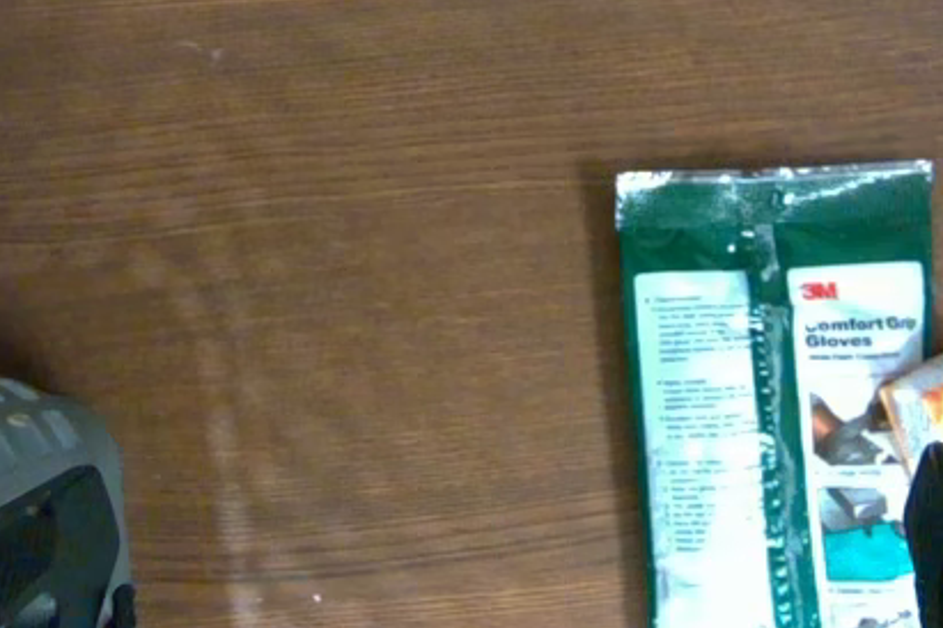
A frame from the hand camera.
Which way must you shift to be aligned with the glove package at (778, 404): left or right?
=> right
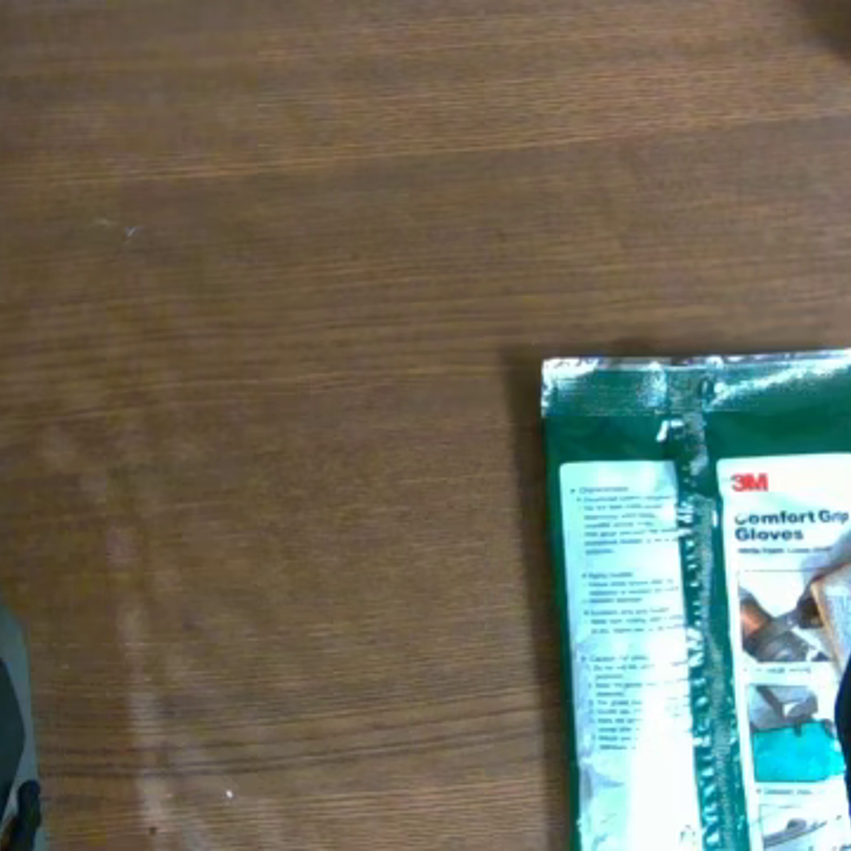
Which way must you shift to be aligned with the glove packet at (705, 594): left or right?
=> right
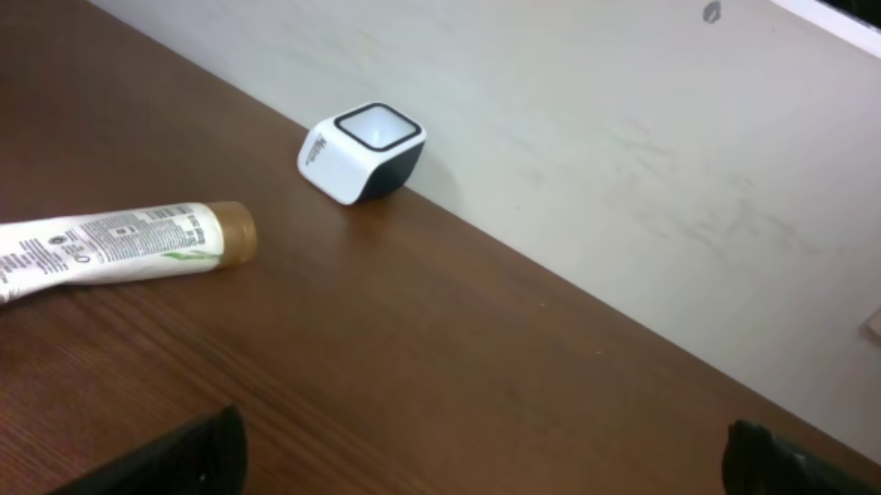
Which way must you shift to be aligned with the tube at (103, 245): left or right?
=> left
